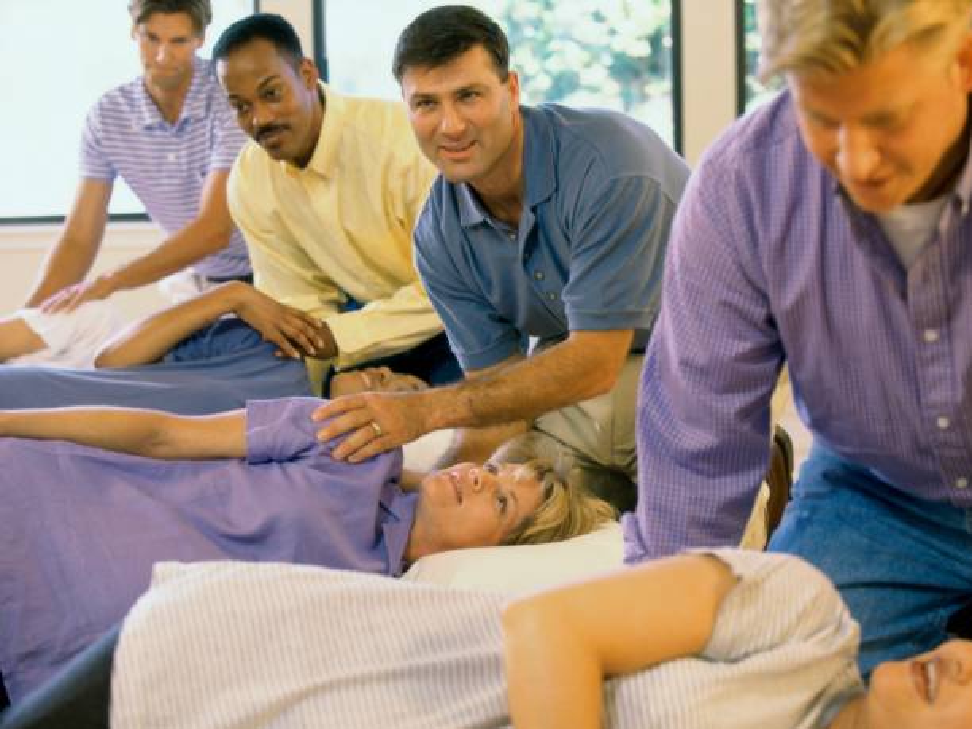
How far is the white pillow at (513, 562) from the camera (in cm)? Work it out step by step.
Endpoints: (404, 579), (623, 539)
Actual size ~ 33.9 cm
Apparent size = sqrt((623 - 404)**2 + (579 - 539)**2) = 223 px
Focal length ~ 1640 px
Distance = focal length * actual size / apparent size = 1640 * 33.9 / 223 = 249.3 cm
